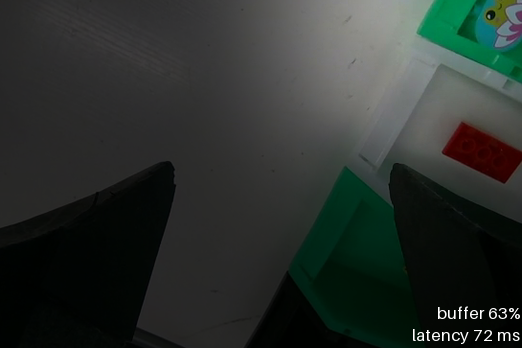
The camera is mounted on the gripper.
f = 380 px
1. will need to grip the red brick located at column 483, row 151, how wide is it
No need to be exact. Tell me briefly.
Close to 3 centimeters.
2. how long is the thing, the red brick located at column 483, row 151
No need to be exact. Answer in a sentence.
It's 6 centimeters long.
